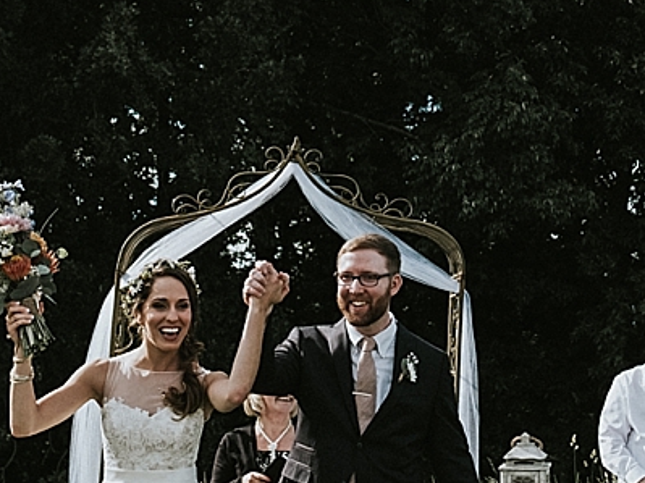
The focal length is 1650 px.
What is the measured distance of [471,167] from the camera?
48.3 ft

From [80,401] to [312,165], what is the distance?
270 centimetres

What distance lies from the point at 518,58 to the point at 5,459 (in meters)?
5.99

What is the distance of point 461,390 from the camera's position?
7353 mm

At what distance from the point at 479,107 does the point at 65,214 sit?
3.86 meters

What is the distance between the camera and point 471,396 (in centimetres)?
745

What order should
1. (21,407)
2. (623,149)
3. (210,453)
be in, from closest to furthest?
(21,407) < (210,453) < (623,149)

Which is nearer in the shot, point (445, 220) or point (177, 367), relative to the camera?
point (177, 367)

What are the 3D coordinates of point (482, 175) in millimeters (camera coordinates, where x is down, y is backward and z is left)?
(-591, -14694, -1420)

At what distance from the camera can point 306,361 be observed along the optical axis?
5.04 m

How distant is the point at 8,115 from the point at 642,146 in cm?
606

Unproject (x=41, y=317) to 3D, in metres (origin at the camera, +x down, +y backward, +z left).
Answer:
(0.25, -5.42, 0.93)

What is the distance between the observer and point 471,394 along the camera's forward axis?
744cm

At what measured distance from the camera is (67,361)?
1426 cm

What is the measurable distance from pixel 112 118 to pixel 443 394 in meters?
10.3

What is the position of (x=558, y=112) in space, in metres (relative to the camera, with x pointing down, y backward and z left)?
(-1.17, -14.98, -2.14)

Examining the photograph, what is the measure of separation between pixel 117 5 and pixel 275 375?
34.1 ft

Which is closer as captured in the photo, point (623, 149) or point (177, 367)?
point (177, 367)

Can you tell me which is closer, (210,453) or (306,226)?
(210,453)

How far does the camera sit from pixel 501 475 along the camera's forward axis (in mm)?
6508

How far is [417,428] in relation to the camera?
501cm

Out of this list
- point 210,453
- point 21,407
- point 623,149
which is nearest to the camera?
point 21,407

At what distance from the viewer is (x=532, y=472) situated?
6.44 metres
